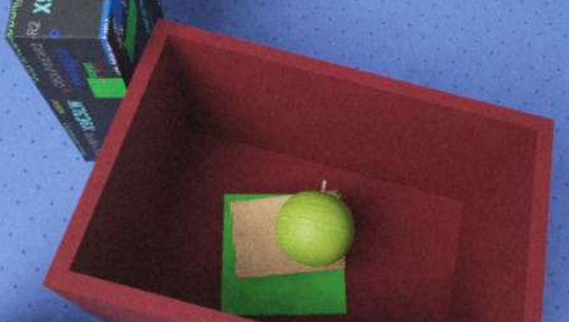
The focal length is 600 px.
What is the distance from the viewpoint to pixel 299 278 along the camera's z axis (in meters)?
0.54

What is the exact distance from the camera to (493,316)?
0.43 m

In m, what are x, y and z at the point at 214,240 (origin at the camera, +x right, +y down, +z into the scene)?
(-0.063, 0.071, 0.553)

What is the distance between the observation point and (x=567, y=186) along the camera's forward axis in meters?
0.59

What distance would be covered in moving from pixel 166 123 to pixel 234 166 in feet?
0.33

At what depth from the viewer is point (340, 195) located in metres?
0.57

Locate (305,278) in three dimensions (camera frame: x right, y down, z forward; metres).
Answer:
(0.019, 0.104, 0.539)

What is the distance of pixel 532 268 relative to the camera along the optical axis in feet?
1.27

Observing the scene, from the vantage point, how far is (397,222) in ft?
1.86

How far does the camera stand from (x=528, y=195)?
1.357 ft

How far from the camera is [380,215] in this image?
570 mm

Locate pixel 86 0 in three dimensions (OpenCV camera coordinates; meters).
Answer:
(-0.129, -0.105, 0.392)

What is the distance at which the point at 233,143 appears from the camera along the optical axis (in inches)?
23.19
